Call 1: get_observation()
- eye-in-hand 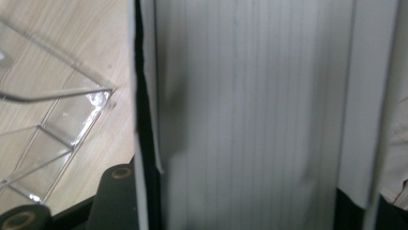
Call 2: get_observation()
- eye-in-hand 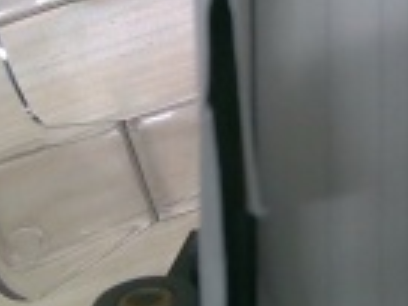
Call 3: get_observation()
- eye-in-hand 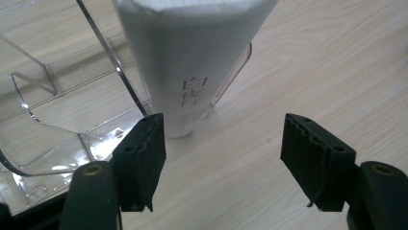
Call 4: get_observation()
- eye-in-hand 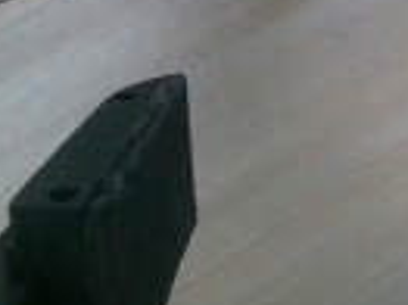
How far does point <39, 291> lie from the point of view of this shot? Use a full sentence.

The range from the camera to point <39, 291> is 7.4 cm.

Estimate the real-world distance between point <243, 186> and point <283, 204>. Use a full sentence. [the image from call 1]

The actual distance between point <243, 186> and point <283, 204> is close to 1.2 cm.

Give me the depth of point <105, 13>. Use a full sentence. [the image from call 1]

The depth at point <105, 13> is 23.2 cm.

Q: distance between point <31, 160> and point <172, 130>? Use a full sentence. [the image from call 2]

The Euclidean distance from point <31, 160> to point <172, 130> measures 6.3 cm.

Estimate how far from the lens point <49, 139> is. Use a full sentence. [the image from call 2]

Looking through the camera, point <49, 139> is about 30.4 cm away.

